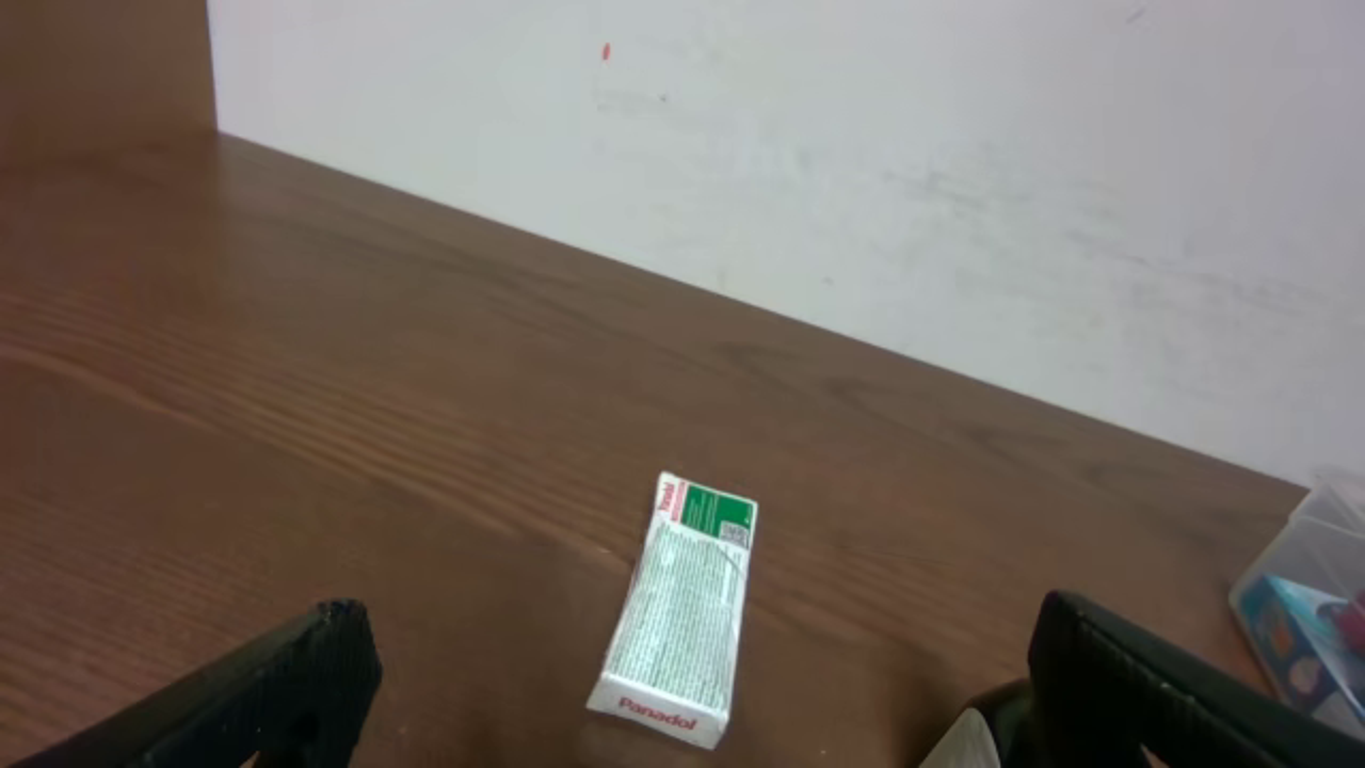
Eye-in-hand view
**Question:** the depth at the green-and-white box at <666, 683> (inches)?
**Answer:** 9.9

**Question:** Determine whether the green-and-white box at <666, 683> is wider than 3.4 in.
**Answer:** No.

